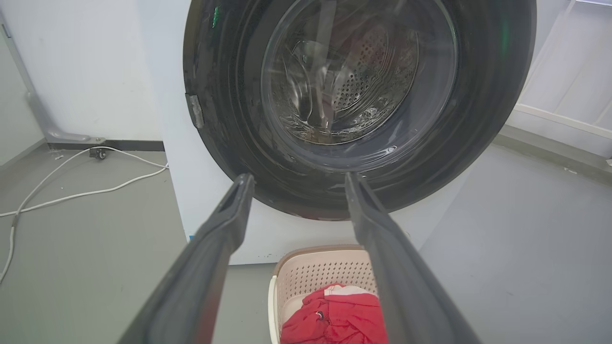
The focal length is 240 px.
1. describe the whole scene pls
A white front-loading washer with a large dark round door stands on a grey floor, and a light-coloured perforated basket holding red and some white fabric sits in front of it. Two dark gripper fingers reach in from the bottom of the view. A white cable runs across the floor on the left, with pale walls behind.
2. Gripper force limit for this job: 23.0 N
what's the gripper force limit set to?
The gripper force limit is 23.0 N.
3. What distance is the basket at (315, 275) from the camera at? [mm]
The camera is 555 millimeters from the basket at (315, 275).
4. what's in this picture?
A gripper's two dark fingers point toward a front-loading washing machine, with a basket of red fabric on the floor in front of it.
